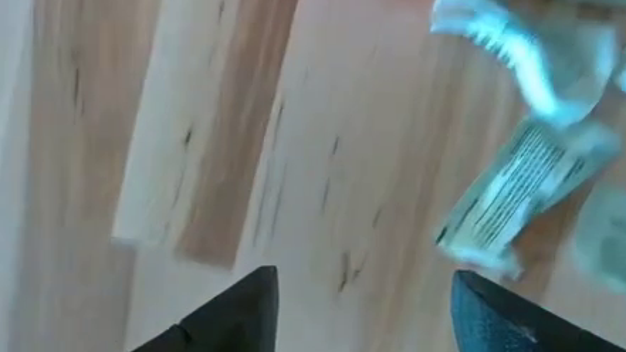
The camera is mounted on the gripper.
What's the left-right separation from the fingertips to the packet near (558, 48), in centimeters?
right by 6.2 centimeters
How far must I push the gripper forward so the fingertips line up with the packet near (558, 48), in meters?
0.057 meters
